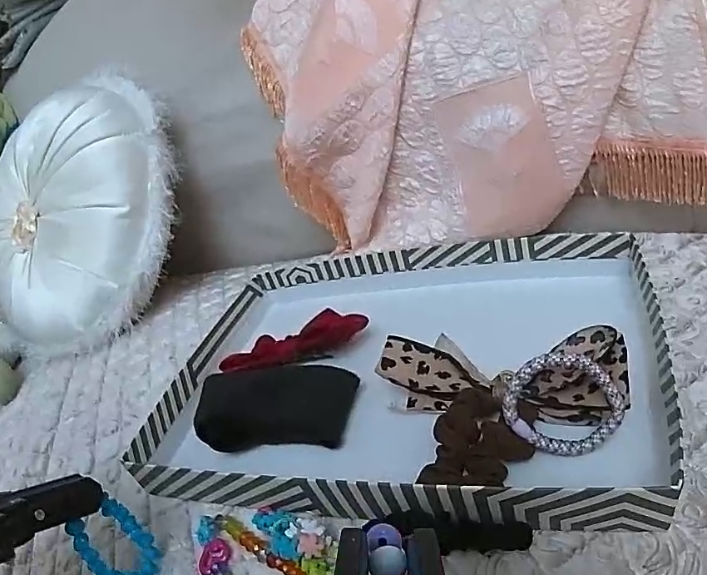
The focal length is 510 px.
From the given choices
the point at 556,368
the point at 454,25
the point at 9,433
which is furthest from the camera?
the point at 9,433

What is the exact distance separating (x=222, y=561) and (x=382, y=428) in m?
0.123

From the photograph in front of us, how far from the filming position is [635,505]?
0.179 meters

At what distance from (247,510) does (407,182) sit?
0.347m

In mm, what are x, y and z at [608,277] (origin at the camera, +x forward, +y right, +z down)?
(360, 193, -16)

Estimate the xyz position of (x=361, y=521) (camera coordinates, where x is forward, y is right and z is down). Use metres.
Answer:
(0.245, 0.004, 0.120)

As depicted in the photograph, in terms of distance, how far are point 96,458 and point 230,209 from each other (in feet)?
1.193

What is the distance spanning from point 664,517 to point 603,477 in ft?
0.144

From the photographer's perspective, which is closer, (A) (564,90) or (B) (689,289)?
(B) (689,289)

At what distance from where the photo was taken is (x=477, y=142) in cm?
44.2

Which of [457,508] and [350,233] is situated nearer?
[457,508]

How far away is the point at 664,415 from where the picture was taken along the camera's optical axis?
22.1 centimetres

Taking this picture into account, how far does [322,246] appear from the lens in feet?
2.022

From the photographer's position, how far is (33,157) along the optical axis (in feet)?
1.889

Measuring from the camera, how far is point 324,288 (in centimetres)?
46.3

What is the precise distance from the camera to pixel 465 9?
41.7 cm

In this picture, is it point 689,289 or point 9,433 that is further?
point 9,433

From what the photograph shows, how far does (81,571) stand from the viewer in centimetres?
27.5

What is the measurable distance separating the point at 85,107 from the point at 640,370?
65.6 cm

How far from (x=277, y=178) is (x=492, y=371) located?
1.269ft

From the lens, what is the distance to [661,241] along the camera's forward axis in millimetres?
393

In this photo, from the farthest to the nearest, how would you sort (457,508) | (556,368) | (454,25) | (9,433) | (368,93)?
(9,433) > (368,93) > (454,25) > (556,368) > (457,508)

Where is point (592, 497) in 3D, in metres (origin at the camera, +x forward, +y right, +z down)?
(0.183, 0.100, 0.083)
